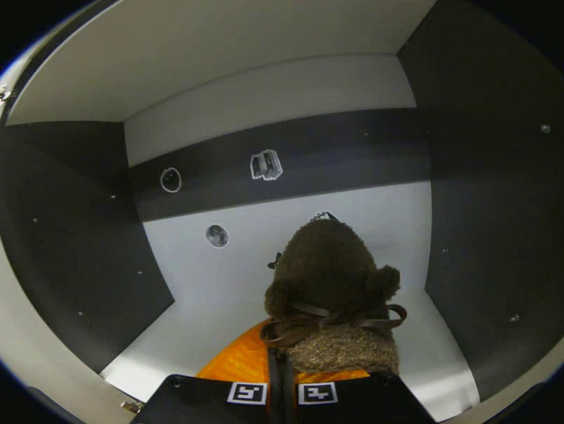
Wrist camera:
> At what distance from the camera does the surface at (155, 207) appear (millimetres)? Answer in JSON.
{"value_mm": 355}
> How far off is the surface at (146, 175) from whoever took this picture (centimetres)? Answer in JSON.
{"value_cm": 34.5}
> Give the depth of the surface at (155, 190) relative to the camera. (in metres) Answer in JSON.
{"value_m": 0.348}
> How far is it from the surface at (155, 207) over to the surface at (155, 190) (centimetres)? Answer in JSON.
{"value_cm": 3.4}
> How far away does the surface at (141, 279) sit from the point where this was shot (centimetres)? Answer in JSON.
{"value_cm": 33.3}
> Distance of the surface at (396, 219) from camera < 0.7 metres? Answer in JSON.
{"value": true}
